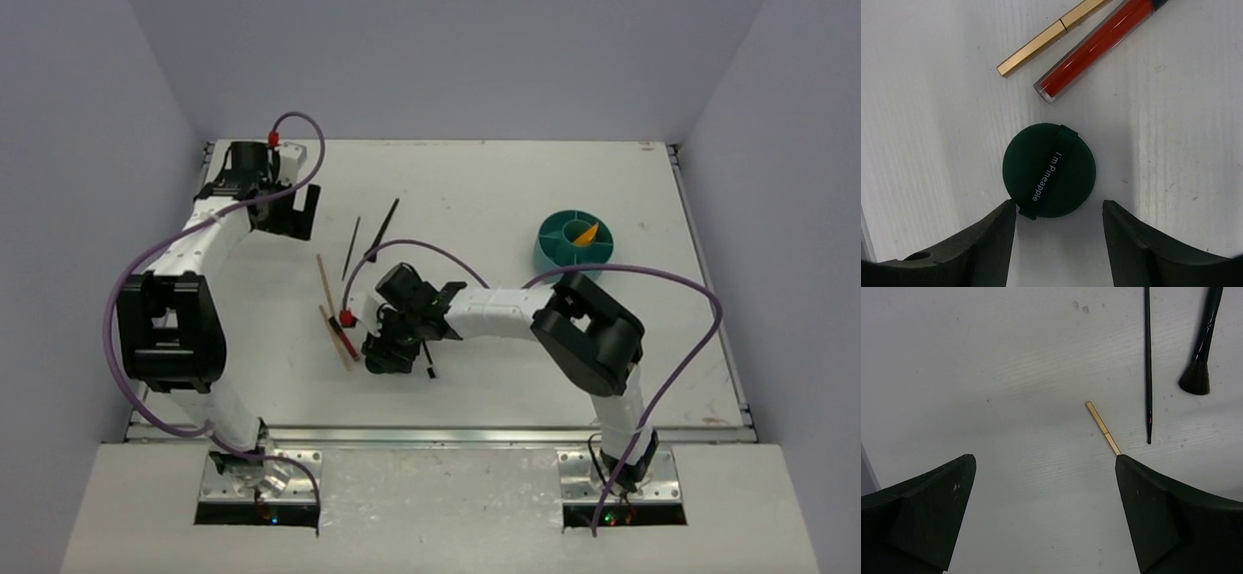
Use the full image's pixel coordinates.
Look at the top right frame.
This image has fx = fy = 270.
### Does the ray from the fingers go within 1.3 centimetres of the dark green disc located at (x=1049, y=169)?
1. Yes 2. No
2

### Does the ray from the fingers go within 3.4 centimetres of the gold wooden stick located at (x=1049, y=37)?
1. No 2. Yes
1

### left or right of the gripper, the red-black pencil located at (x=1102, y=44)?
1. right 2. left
1

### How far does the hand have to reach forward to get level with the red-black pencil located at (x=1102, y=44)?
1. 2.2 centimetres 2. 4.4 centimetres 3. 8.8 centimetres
2

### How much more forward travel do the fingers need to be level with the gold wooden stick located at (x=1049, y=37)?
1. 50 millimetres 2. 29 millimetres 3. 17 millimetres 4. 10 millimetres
1

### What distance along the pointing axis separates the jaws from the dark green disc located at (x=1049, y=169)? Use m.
0.007 metres

